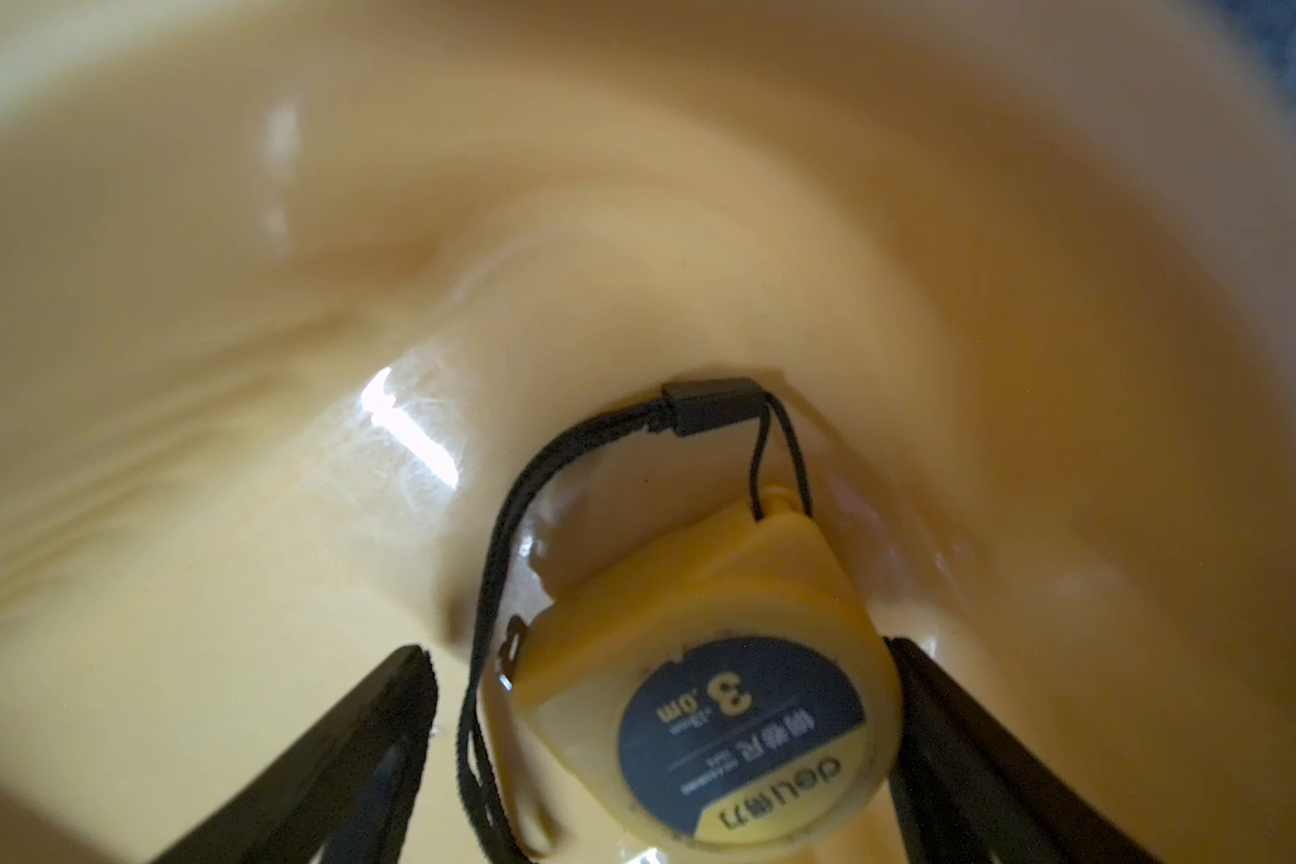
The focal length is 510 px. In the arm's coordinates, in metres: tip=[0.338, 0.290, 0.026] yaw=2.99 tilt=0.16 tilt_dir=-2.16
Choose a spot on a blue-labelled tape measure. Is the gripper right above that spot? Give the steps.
Blue-labelled tape measure: at (718, 702)
Going straight down, the gripper lands at: (653, 688)
Gap right in the image: about 0.010 m
Gap up in the image: about 0.011 m (as if seen from straight overhead; perspective puts the point's pixel below the landing spot)
Image right, in the arm's axes = (cos(yaw), sin(yaw)) = (cos(2.99), sin(2.99)) = (-0.989, 0.151)
Image up, in the arm's axes = (-sin(yaw), cos(yaw)) = (-0.151, -0.989)
Move = gap right * image right + gap up * image up = 0.010 * (-0.989, 0.151) + 0.011 * (-0.151, -0.989) = (-0.012, -0.009) m
Target = tip + move = (0.338, 0.290) + (-0.012, -0.009) = (0.326, 0.281) m
Length of the move = sqrt((-0.012)^2 + (-0.009)^2) = 0.015 m
Lined up (within 0.02 m)? 0.015 < 0.02, so yes
